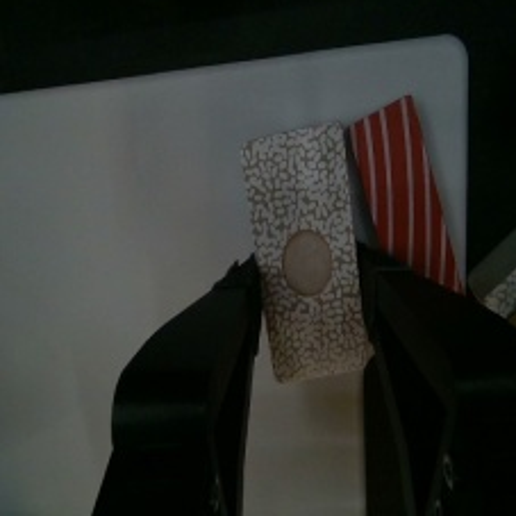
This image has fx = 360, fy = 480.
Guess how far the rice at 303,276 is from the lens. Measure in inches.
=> 5.1 inches
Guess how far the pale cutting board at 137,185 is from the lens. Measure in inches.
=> 6.4 inches
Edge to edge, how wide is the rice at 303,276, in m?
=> 0.034 meters
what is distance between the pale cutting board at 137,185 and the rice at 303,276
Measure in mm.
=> 87 millimeters
